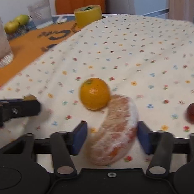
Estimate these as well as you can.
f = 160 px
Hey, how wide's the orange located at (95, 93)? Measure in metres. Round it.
0.04 m

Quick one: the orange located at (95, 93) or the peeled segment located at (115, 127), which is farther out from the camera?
The orange

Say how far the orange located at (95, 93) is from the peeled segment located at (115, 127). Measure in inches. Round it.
2 in

